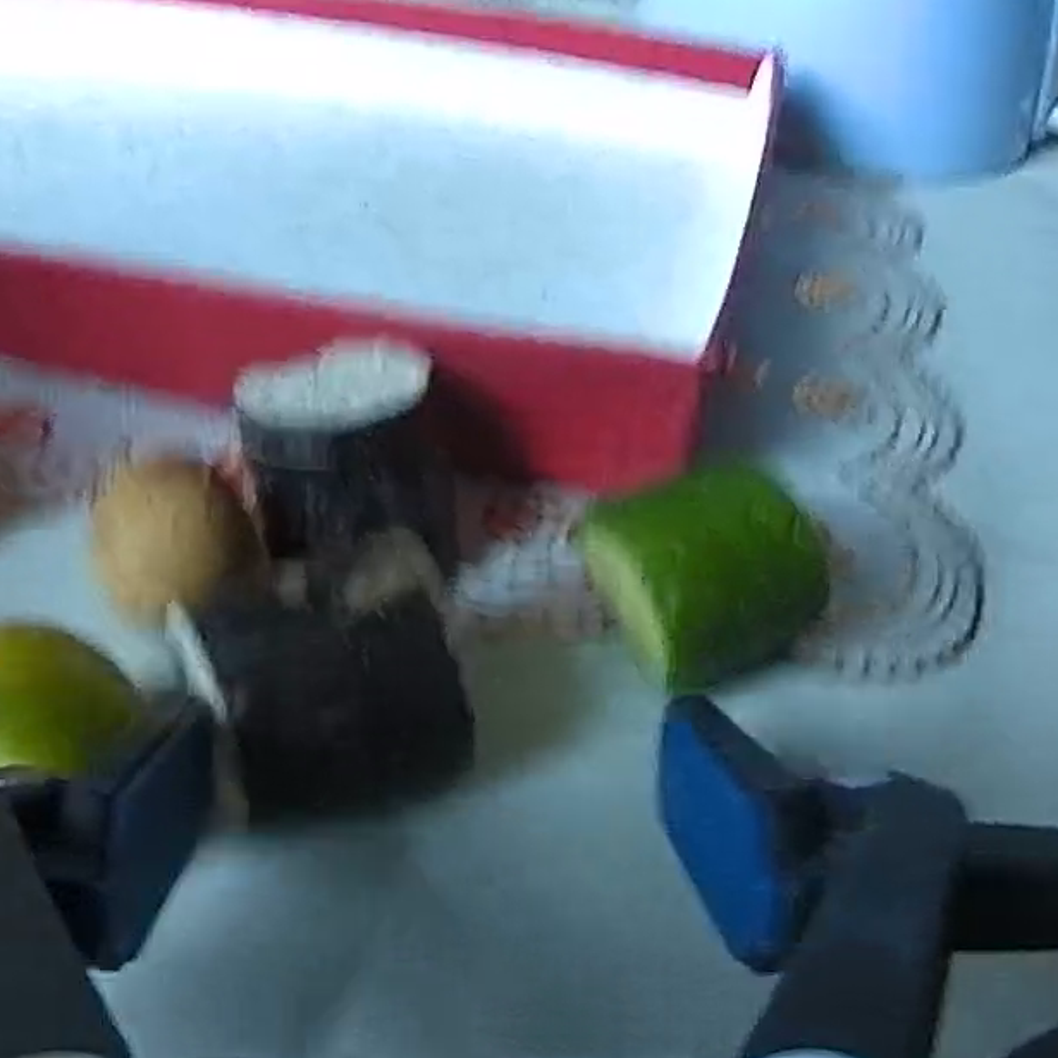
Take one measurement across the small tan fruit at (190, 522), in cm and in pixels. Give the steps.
Physical span ≈ 2.6 cm
Opposite edges: (94, 562), (244, 501)
Span in pixels = √((244 − 94)² + (562 − 501)²) = 162 px
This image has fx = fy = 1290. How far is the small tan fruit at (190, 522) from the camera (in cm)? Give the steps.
Depth = focal length × physical span ÷ span in pixels = 1290 × 2.6 ÷ 162 = 20.7 cm
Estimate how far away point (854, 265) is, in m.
0.331
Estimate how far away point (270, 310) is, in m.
0.234
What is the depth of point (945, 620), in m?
0.212
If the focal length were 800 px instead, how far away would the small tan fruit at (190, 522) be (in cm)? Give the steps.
Depth = focal length × physical span ÷ span in pixels = 800 × 2.6 ÷ 162 = 12.8 cm
